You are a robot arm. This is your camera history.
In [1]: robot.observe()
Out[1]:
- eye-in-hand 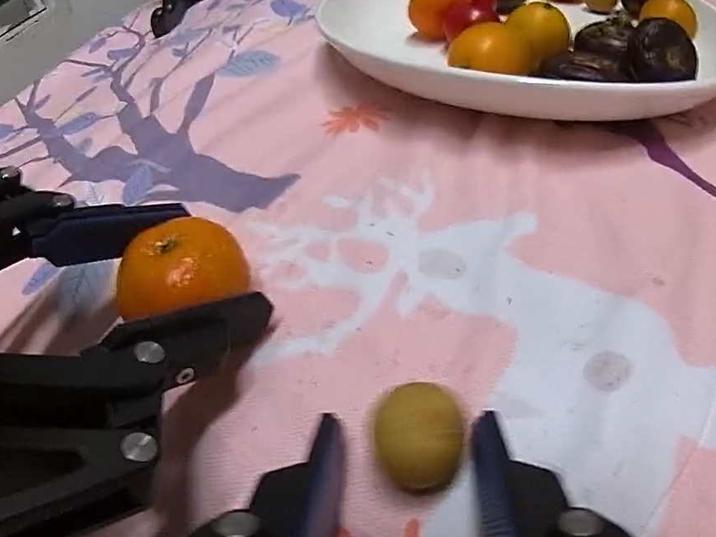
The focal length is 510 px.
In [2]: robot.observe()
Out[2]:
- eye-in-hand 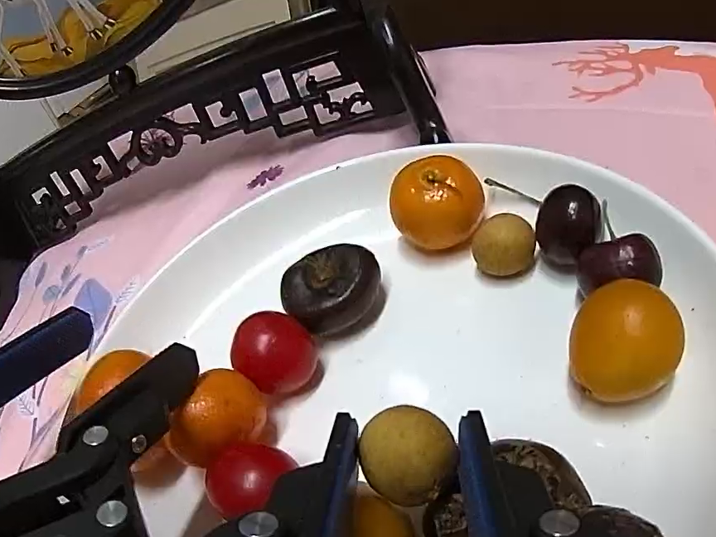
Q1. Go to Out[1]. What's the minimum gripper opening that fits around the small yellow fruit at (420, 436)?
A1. 2.2 centimeters.

